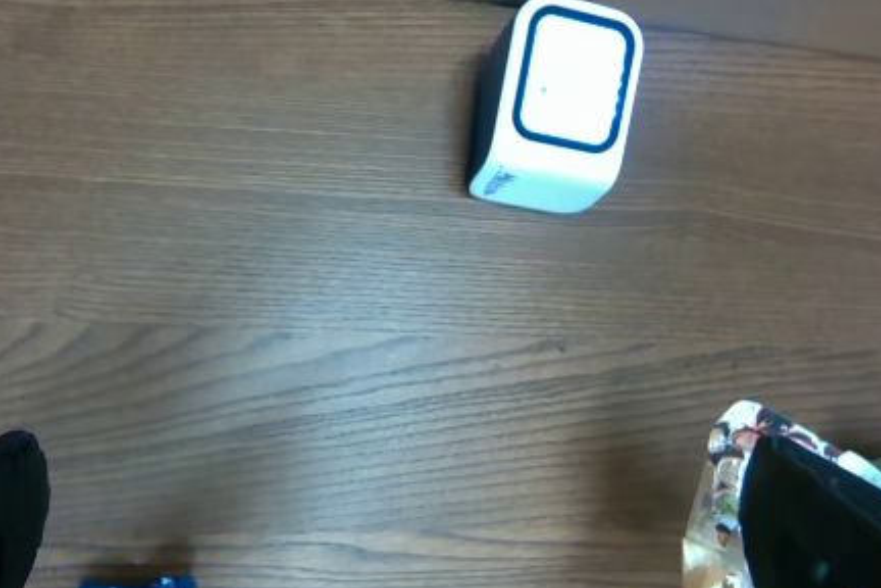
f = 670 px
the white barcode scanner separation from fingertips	36.2 cm.
